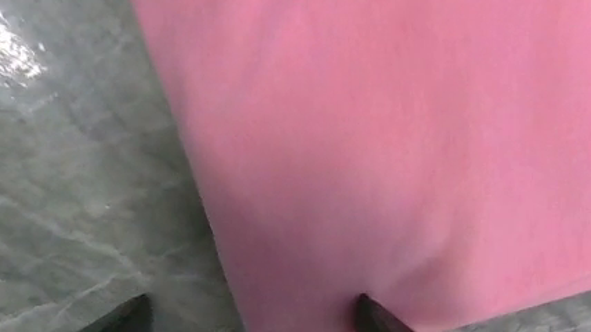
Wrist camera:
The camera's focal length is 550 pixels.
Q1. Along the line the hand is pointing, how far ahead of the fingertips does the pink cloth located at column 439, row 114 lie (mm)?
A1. About 28 millimeters along the axis.

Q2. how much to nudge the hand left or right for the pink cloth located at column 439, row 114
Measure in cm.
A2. From here, 4.6 centimeters to the right.

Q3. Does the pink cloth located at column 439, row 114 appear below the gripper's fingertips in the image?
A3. No.

